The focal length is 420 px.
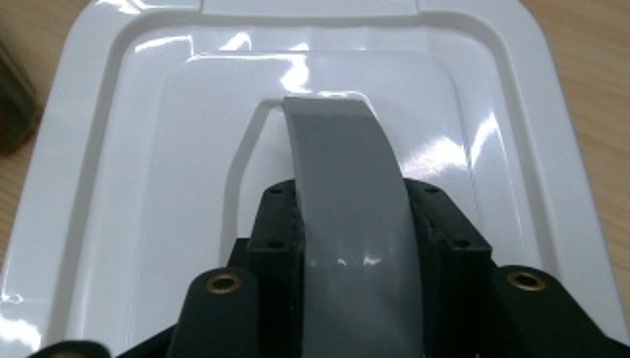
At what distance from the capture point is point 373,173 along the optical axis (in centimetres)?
9.4

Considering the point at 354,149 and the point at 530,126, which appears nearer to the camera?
the point at 354,149

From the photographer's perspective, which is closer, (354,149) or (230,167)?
(354,149)

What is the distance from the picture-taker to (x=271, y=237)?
0.253 ft

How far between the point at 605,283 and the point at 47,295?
0.696ft

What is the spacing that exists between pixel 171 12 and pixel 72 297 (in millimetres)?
139

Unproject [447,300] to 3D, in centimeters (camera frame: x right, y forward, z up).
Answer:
(2.3, 7.4, -2.2)

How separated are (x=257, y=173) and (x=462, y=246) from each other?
0.12m

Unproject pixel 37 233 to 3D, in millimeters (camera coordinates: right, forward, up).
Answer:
(-109, 165, -21)

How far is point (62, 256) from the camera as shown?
16.3cm

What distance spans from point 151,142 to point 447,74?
0.15 metres

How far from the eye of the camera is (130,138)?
190 mm

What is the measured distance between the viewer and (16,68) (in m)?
0.21

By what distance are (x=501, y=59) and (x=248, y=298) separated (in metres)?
0.20

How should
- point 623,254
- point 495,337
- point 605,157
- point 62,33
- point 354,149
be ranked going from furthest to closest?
point 62,33
point 605,157
point 623,254
point 354,149
point 495,337

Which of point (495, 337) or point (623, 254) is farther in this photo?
point (623, 254)

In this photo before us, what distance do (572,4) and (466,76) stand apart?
0.353ft

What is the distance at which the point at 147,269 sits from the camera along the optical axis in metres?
0.17

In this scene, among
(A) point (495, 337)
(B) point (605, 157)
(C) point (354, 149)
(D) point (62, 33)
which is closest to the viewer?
(A) point (495, 337)

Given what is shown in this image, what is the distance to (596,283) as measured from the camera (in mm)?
161

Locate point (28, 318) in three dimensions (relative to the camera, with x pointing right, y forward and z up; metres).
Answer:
(-0.103, 0.149, -0.050)

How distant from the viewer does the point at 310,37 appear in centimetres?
21.6

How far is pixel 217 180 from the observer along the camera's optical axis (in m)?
0.18
